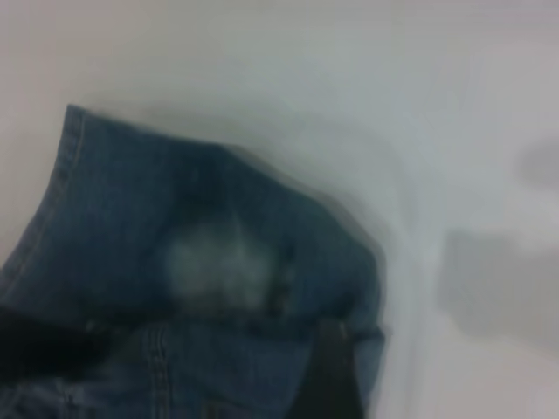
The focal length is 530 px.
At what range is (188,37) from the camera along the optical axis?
1.243 feet

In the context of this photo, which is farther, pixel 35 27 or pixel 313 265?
pixel 35 27

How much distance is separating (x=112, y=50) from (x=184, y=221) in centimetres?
14.6

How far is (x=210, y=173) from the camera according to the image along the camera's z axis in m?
0.35

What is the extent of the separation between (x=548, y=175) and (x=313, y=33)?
0.17 metres

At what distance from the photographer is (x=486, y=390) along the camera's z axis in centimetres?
30.7

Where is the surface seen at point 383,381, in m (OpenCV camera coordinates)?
(0.066, 0.102, 0.326)

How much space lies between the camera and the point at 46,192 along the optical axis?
403 millimetres

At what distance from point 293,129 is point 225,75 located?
0.06 meters

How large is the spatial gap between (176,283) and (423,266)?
161mm

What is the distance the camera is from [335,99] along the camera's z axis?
1.123ft

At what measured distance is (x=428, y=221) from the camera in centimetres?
32.0

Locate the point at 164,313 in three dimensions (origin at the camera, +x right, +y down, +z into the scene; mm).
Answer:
(-74, 66, 357)

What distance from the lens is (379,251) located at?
1.079 feet

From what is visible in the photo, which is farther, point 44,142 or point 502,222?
point 44,142

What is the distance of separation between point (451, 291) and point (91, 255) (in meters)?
0.24

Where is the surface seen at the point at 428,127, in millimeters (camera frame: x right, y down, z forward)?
(93, -53, 323)

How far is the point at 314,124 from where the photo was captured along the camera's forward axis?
34.6cm

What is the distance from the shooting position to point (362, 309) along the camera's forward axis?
0.32 meters

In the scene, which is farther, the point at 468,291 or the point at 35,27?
the point at 35,27

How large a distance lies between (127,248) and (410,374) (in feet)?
0.67
